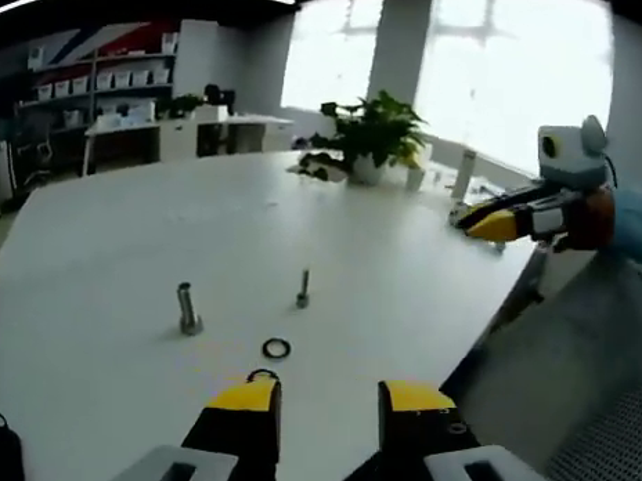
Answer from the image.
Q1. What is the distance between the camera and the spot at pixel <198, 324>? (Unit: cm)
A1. ~33.2 cm

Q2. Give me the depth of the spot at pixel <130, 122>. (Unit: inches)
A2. ~95.6 in

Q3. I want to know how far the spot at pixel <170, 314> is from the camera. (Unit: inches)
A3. ~13.8 in

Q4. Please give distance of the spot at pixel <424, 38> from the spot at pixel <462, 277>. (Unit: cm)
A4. ~273.4 cm

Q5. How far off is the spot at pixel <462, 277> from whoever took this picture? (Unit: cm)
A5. ~55.8 cm

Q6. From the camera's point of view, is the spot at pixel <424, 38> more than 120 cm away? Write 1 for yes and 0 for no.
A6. 1

